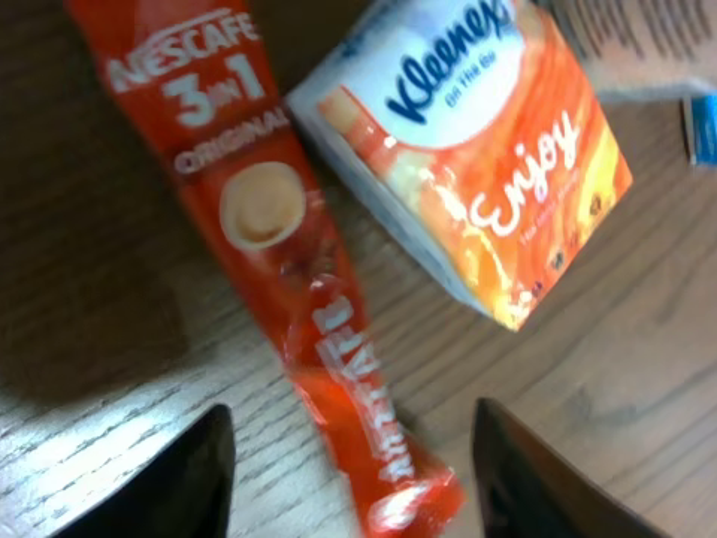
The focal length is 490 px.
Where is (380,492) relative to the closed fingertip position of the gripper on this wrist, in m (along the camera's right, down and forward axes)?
(0.008, 0.024, 0.033)

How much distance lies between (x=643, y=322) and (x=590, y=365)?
0.093 feet

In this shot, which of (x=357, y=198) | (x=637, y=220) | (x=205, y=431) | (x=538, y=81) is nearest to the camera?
(x=205, y=431)

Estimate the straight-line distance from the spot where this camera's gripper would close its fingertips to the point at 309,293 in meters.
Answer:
0.03

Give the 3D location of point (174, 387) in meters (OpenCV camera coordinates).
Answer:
(-0.042, 0.027, 0.110)

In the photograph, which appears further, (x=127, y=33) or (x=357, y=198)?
(x=357, y=198)

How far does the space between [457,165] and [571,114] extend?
3.0cm

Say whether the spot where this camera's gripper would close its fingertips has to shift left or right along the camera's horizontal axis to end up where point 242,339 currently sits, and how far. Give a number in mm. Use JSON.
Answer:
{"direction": "left", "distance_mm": 25}

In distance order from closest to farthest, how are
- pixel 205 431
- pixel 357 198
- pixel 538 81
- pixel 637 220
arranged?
pixel 205 431, pixel 538 81, pixel 357 198, pixel 637 220

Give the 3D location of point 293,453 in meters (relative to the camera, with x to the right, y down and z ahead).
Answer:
(-0.017, 0.049, 0.128)

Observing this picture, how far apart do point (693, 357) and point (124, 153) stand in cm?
22.1

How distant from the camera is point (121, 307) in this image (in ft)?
0.33

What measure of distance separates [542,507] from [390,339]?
76mm

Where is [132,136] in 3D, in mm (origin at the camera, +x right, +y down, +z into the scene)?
(-46, -27, 96)

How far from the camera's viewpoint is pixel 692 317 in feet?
0.64

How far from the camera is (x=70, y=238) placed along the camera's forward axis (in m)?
0.09

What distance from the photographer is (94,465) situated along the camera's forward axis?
4.16 inches

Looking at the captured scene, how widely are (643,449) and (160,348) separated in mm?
192

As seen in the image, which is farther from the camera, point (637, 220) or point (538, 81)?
point (637, 220)

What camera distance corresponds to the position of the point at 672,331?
191mm

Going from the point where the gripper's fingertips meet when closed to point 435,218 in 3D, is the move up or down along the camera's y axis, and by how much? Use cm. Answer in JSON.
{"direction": "up", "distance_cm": 4.4}

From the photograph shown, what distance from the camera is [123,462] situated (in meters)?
0.11

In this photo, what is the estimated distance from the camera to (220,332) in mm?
112

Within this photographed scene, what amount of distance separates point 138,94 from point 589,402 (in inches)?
6.81

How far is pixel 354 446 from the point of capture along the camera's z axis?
4.73 inches

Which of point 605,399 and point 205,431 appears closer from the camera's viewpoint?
point 205,431

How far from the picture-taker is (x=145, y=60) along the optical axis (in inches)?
3.16
